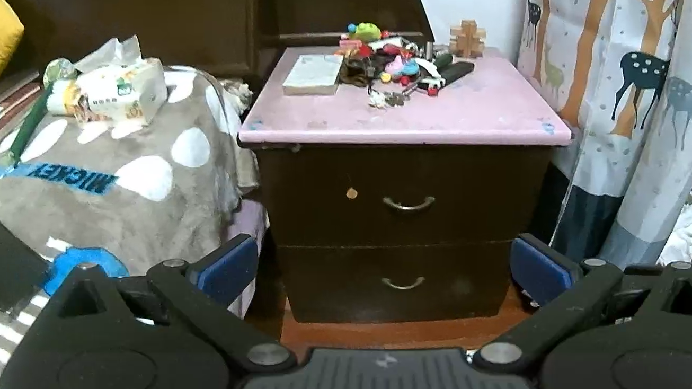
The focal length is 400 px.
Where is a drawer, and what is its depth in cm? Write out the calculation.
Position in the image: (322, 194)
Opposite edges: (262, 196), (537, 196)
Apparent size = 537 − 262 = 275 px
True size ≈ 43.1 cm
Distance = focal length × true size ÷ apparent size = 400 × 43.1 ÷ 275 = 62.7 cm
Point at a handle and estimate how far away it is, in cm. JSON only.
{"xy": [387, 280], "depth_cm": 69.1}
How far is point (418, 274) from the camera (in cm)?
68.6
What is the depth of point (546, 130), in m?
0.54
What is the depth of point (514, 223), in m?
0.63
